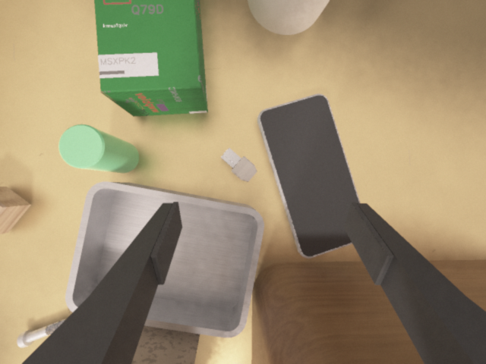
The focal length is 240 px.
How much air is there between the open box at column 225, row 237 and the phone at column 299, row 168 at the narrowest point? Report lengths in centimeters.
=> ~3 centimeters
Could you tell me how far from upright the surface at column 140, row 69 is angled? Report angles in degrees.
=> ~90 deg
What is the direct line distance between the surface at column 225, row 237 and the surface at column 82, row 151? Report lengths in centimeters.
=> ~13 centimeters
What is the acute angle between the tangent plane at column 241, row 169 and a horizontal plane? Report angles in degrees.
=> ~0 deg
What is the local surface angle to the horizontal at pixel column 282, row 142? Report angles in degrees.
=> ~0 deg
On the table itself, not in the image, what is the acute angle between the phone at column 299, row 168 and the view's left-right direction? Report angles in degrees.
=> ~72 deg
